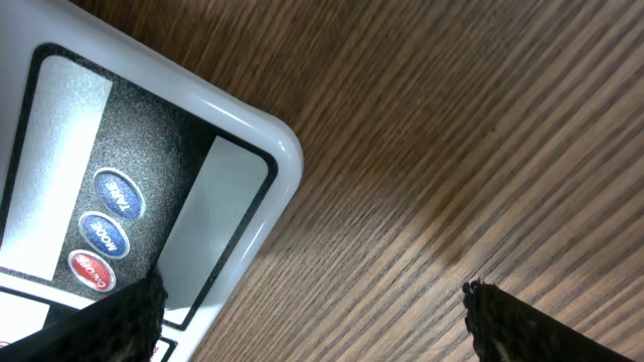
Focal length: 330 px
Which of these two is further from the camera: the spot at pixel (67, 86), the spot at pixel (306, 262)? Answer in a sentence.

The spot at pixel (306, 262) is farther.

